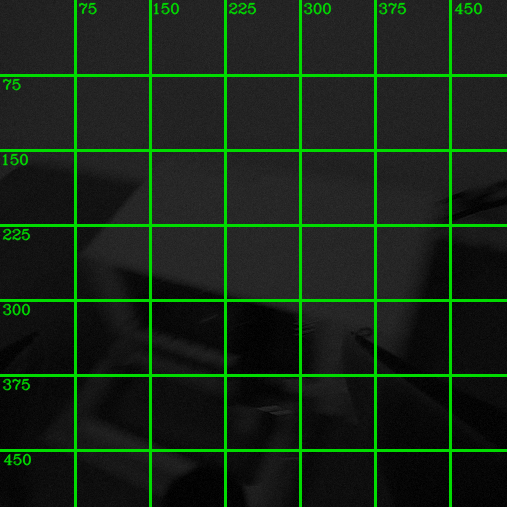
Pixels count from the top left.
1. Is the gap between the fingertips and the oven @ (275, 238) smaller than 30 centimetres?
no
